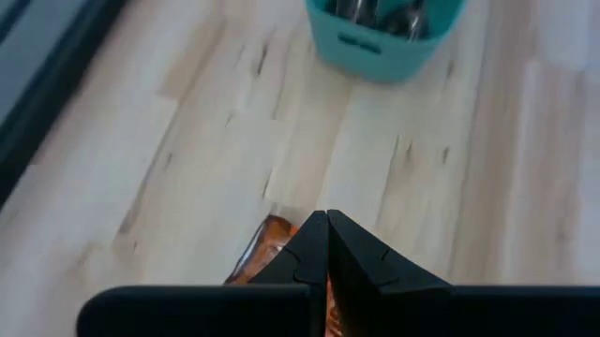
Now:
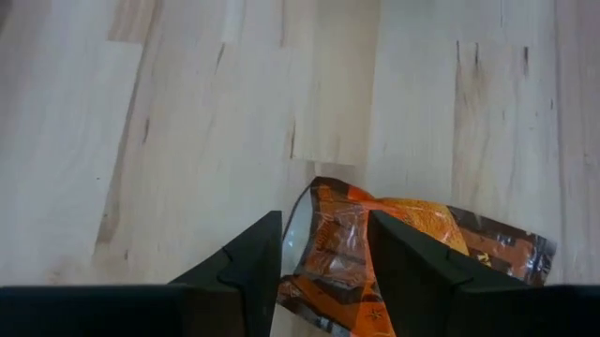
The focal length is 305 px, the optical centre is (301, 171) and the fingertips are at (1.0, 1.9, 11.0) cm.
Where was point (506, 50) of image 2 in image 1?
[432, 147]
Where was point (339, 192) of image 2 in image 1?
[283, 228]
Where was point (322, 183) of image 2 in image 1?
[275, 220]
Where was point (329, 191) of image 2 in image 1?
[278, 226]
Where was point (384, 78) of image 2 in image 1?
[340, 152]
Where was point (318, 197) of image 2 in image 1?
[267, 230]
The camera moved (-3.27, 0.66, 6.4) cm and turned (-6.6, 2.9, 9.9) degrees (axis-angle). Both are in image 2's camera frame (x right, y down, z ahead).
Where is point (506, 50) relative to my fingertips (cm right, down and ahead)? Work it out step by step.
Match in image 1: (432, 147)
Lens distortion: small
With the camera's turn undone = (432, 147) rotated by (6.6, -2.9, -9.9) degrees = (407, 91)
Shift in x = 407 − 506 = -99 px
Pixels from centre = 407 − 301 = 106 px
Depth = (focal length × move right − pixels from centre × move ahead) / shift = (305 × (-3.27) − 106 × 6.4) / (-99) = (-997.35 − 678.4) / (-99) = -1675.75 / (-99) = 16.9 cm
Right of the camera ≈ 11.5 cm
Down from the camera ≈ -6.9 cm
Offset = (right, down, depth) − fingertips = (11.5, -6.9, 16.9) − (1.0, 1.9, 11.0) = (10.5, -8.8, 5.9) cm
Is that point where the fingertips would close? no
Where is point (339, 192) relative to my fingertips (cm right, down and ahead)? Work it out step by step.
Match in image 1: (283, 228)
Lens distortion: small
With the camera's turn undone = (283, 228) rotated by (6.6, -2.9, -9.9) degrees = (275, 196)
Shift in x = 275 − 339 = -64 px
Pixels from centre = 275 − 301 = -26 px
Depth = (focal length × move right − pixels from centre × move ahead) / shift = (305 × (-3.27) − (-26) × 6.4) / (-64) = (-997.35 − (-166.4)) / (-64) = -830.95 / (-64) = 13.0 cm
Right of the camera = (x − centre x) × depth / focal length = (339 − 301) × 13.0 / 305 = 1.6 cm
Down from the camera = (y − centre y) × depth / focal length = (192 − 171) × 13.0 / 305 = 0.9 cm
Offset = (right, down, depth) − fingertips = (1.6, 0.9, 13.0) − (1.0, 1.9, 11.0) = (0.6, -1.0, 2.0) cm
Is that point where the fingertips would close? no
